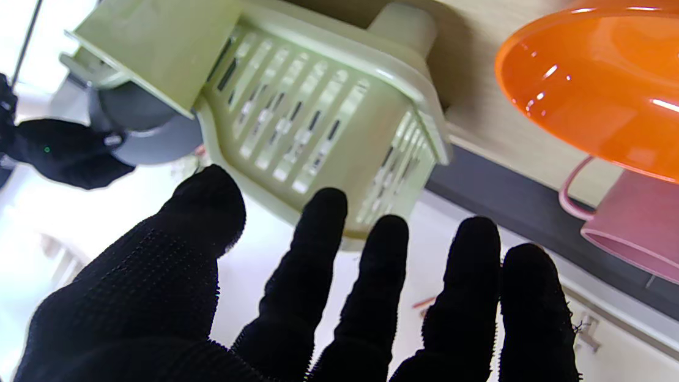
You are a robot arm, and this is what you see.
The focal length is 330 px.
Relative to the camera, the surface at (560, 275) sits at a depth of 52.8 cm.
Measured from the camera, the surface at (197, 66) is 28.3 cm away.
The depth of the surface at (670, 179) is 19.2 cm.
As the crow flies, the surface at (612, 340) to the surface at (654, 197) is 40.8 cm.
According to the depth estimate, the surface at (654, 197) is 21.0 cm from the camera.
